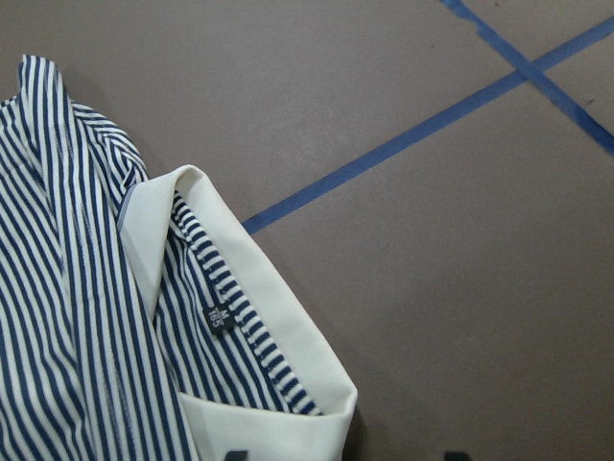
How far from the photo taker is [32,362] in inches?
9.10

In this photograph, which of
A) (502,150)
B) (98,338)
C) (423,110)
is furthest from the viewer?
(423,110)

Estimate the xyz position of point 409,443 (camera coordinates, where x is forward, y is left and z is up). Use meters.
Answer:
(0.195, -0.044, -0.094)

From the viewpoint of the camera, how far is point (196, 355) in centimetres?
22.0

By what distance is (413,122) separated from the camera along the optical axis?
10.52 inches

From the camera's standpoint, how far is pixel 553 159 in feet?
0.793

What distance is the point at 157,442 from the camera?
0.651ft

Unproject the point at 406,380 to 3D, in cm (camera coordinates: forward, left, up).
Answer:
(20.6, -4.6, -7.1)

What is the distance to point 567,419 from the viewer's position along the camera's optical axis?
18.9cm

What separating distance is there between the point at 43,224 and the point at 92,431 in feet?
0.420

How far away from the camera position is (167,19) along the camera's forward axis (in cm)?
34.5

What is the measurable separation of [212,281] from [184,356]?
39 millimetres

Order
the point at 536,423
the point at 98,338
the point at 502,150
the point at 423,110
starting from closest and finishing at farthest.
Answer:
the point at 536,423 < the point at 98,338 < the point at 502,150 < the point at 423,110

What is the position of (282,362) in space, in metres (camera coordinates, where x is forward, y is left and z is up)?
(0.210, 0.012, -0.063)

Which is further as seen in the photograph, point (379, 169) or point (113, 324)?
point (379, 169)

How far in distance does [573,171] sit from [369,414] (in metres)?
0.166

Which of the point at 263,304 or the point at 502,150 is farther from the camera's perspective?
the point at 502,150

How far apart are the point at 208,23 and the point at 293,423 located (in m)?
0.287

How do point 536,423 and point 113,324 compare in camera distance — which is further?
point 113,324

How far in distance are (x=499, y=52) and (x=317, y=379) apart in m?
0.228

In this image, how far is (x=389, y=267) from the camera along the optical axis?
0.231m

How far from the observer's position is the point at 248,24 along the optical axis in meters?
0.328

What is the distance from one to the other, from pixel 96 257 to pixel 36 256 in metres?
0.044
